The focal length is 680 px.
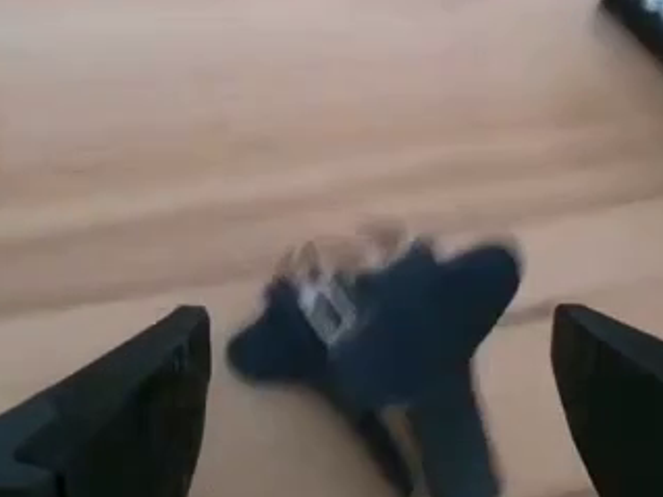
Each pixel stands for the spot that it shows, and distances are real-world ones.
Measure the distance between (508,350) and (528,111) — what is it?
0.07 meters

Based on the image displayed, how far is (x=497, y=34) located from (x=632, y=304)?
8.9 cm

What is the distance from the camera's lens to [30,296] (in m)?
0.13

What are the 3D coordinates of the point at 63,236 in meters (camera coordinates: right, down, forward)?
(-0.057, -0.003, 0.142)

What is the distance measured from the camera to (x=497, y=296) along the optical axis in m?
0.11

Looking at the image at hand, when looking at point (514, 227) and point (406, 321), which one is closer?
point (406, 321)

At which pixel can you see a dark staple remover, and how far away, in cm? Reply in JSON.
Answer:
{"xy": [383, 342], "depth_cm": 10.3}

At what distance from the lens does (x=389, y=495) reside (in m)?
0.13

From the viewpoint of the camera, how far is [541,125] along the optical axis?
0.615 ft

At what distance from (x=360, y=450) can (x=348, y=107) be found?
8.6 cm

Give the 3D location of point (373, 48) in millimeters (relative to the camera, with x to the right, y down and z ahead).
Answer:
(12, -56, 187)

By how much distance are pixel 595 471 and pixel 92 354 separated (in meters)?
0.09

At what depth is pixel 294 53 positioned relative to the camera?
0.589 ft

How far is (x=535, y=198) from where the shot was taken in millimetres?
175

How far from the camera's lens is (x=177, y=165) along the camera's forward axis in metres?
0.16

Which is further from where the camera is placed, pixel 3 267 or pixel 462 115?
pixel 462 115

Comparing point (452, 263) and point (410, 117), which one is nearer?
point (452, 263)

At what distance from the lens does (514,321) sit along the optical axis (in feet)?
0.52
